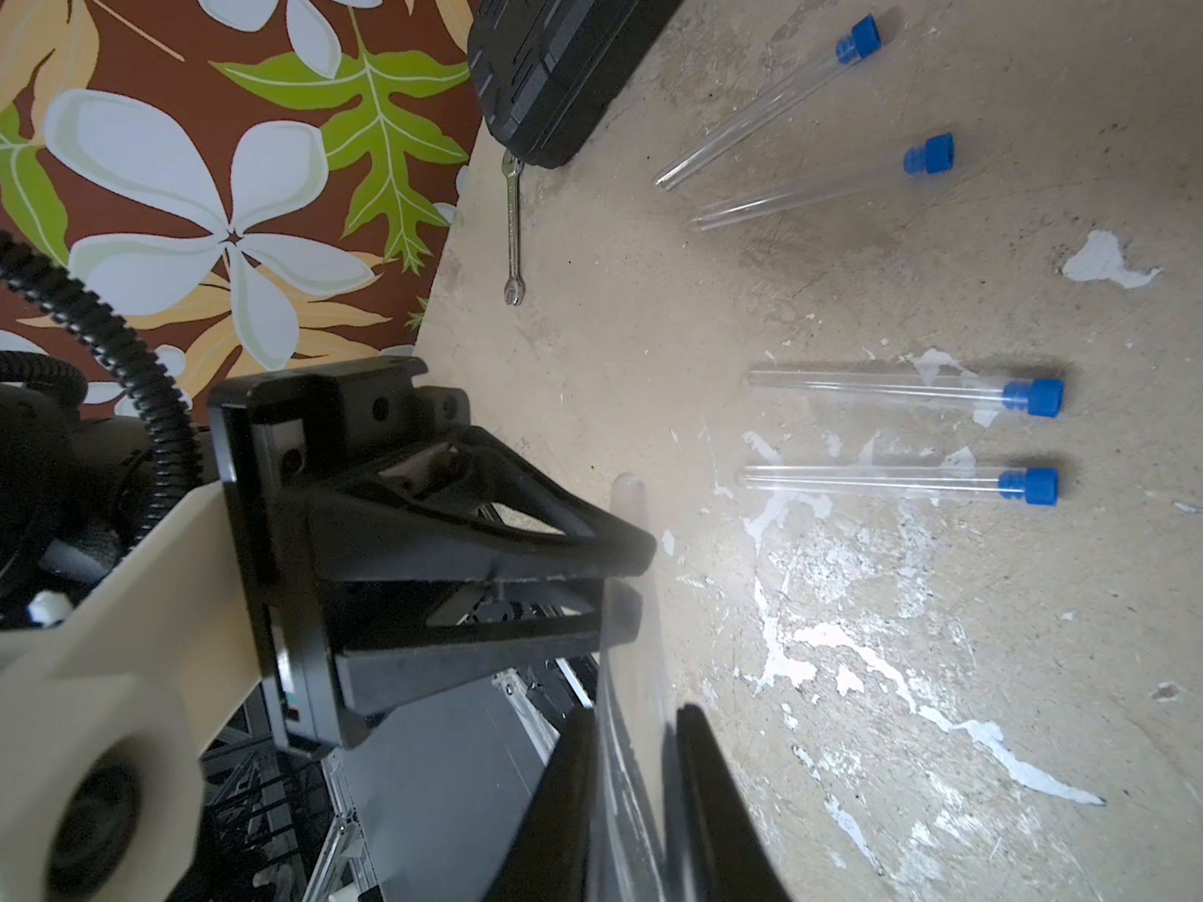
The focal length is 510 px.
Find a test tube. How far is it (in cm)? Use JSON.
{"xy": [927, 158], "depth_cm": 25.4}
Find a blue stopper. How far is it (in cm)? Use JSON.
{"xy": [862, 42], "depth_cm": 27.8}
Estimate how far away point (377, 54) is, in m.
0.520
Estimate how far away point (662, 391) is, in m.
0.382
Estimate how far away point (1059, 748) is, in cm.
22.6
